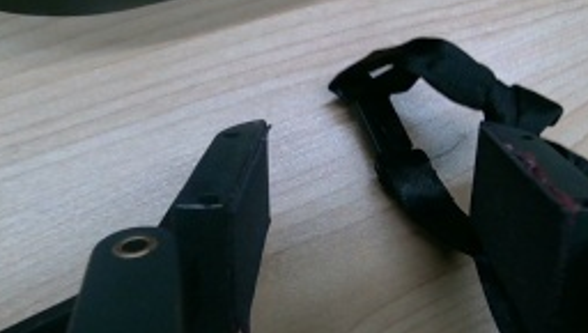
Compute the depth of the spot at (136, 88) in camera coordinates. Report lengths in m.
0.131 metres, roughly.
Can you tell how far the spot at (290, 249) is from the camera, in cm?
The depth is 11.7 centimetres.
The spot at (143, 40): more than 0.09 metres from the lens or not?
Yes
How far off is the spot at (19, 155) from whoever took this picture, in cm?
About 12.3 centimetres.
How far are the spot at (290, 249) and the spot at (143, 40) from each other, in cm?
roughly 7.0 centimetres
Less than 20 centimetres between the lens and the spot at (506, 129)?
Yes
